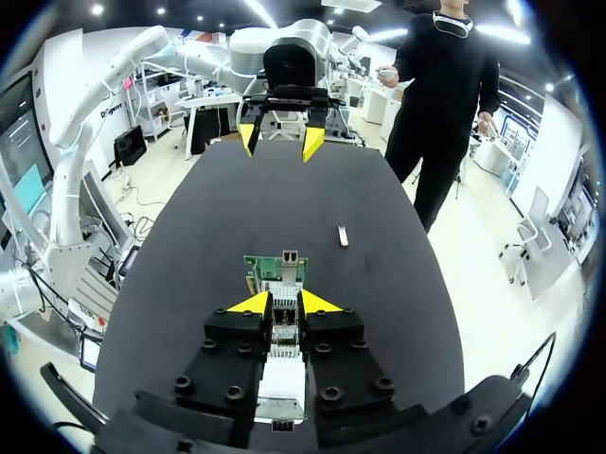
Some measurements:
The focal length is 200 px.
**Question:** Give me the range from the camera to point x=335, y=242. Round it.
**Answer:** 39 centimetres

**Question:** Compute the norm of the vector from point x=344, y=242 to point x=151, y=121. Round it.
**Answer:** 403 centimetres

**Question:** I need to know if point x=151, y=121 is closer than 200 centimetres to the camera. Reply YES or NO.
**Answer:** NO

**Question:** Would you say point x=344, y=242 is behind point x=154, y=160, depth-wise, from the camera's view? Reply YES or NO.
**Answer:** NO

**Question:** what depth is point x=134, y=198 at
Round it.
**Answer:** 174 centimetres

